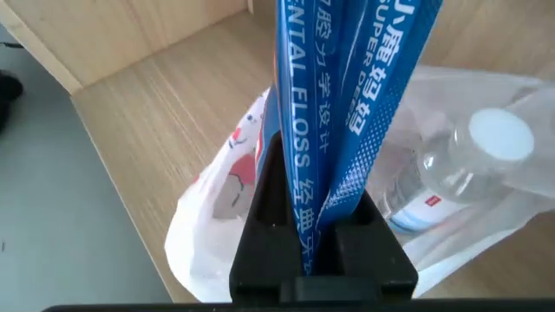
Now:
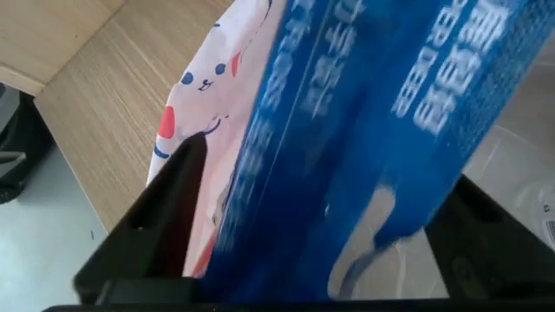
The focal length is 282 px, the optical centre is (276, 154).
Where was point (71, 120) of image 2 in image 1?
[104, 117]
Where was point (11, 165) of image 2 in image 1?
out of view
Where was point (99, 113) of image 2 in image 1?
[129, 116]
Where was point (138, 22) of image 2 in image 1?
[170, 67]
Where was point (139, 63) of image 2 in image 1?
[166, 92]
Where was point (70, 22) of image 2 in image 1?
[118, 53]
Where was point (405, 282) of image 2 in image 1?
hidden
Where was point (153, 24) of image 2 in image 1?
[181, 71]
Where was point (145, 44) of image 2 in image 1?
[173, 82]
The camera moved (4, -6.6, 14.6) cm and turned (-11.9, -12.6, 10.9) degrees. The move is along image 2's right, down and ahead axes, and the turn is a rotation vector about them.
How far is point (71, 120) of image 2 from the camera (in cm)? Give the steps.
Same point in image 1: (104, 117)
Lens distortion: small
Corrected for the turn = (104, 117) rotated by (11.9, 12.6, -10.9) degrees = (167, 88)
Parallax in x = 167 - 71 = 96 px
Pixels from centre = 167 - 276 = -109 px
Depth = (focal length · move right - pixels from centre · move ahead) / parallax = (282 · 4 - (-109) · 14.6) / 96 = (1128 - (-1591.4)) / 96 = 2719.4 / 96 = 28.3 cm
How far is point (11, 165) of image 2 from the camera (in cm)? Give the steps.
Same point in image 1: out of view, so can't triangulate
Depth by eye ≈ 122.3 cm
